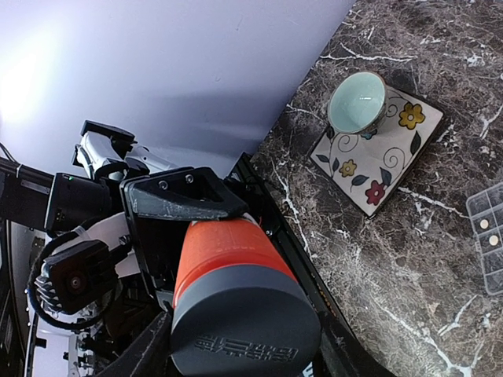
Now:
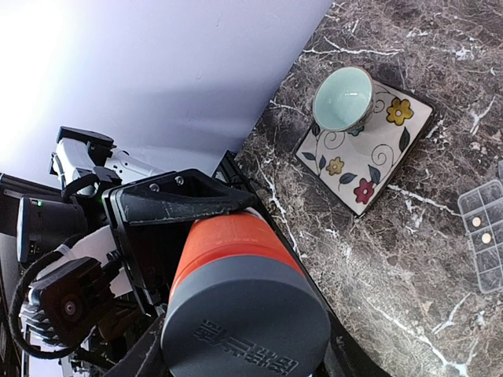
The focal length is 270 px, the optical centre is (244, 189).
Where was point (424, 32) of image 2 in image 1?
[436, 39]
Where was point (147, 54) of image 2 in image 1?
[168, 55]
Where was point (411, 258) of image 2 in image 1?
[419, 259]
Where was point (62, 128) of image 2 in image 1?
[87, 122]
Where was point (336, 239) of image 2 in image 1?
[347, 240]
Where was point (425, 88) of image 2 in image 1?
[437, 93]
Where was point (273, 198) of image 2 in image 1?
[286, 199]
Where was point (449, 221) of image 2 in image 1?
[457, 223]
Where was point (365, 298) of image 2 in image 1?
[372, 299]
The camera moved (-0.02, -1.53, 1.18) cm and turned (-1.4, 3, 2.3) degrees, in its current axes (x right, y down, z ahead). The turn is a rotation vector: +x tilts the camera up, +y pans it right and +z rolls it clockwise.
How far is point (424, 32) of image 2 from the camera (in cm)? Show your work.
Same point in image 1: (436, 39)
Lens distortion: too large to triangulate
Depth ≈ 34.9 cm
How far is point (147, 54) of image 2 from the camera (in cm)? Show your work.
Same point in image 1: (168, 55)
Lens distortion: too large to triangulate
Depth ≈ 55.2 cm
